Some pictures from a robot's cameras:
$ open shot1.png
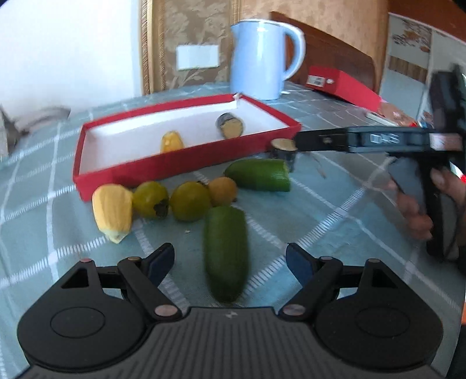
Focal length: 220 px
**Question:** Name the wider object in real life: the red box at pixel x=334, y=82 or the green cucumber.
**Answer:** red box

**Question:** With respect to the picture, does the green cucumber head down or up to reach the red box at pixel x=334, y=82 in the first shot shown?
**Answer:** up

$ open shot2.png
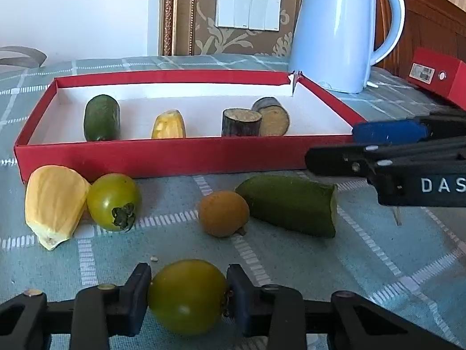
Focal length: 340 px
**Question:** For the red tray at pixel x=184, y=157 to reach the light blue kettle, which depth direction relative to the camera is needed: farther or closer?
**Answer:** farther

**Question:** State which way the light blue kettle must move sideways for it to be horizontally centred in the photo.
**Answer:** left

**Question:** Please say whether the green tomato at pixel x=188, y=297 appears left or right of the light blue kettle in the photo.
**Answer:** left

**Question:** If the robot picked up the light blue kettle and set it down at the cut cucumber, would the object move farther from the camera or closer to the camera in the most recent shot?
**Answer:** closer

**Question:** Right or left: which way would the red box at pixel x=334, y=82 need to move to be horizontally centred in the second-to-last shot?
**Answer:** left

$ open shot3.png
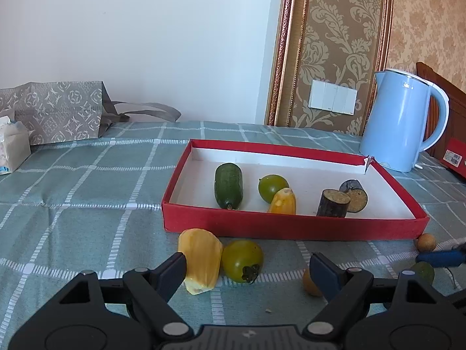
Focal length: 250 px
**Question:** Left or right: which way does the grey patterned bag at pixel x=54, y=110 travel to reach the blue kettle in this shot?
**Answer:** right

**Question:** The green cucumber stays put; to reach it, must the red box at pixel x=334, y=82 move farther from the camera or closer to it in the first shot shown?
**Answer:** closer

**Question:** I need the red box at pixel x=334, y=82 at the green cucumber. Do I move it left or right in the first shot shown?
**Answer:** left

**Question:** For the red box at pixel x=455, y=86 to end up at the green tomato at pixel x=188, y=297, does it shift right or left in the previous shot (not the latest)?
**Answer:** left

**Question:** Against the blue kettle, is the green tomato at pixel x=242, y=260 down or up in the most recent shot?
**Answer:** down

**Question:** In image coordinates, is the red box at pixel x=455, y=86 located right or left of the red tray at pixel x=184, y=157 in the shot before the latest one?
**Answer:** right

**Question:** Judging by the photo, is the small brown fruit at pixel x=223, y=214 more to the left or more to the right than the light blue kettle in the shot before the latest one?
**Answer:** left

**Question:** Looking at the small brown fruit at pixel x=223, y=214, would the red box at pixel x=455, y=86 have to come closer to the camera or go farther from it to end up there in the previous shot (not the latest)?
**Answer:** closer

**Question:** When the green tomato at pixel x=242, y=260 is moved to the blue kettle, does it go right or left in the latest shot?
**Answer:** right

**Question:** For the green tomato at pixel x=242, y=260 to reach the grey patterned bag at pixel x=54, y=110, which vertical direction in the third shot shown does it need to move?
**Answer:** up

